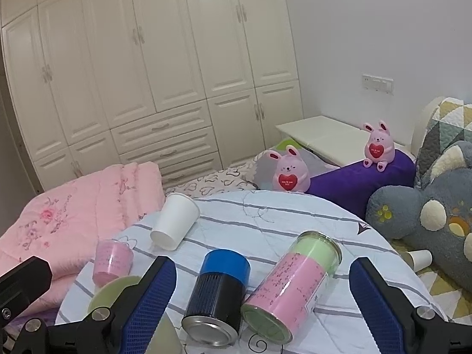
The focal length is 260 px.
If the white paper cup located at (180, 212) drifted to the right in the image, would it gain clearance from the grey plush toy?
no

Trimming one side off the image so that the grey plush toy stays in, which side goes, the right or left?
left

